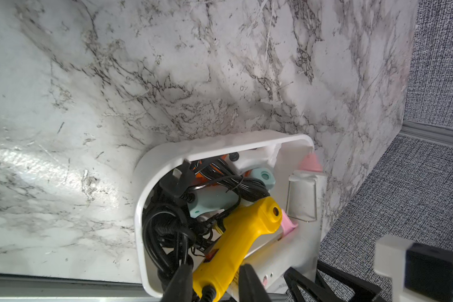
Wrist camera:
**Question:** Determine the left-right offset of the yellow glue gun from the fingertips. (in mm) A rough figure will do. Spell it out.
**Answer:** right by thirty-nine millimetres

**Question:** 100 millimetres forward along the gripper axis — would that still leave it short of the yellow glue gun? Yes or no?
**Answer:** no

